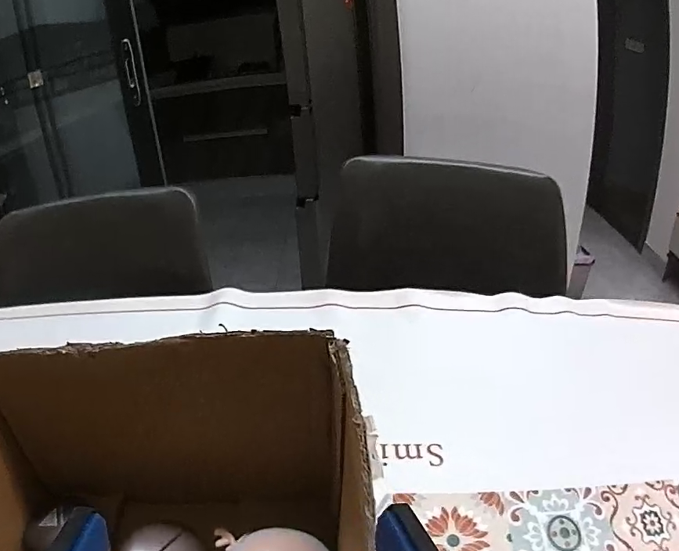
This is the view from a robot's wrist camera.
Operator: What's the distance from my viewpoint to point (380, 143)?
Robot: around 1.35 m
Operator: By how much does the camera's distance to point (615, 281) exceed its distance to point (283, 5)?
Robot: around 0.88 m
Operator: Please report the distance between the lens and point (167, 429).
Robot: around 0.27 m
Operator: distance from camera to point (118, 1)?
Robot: around 1.17 m
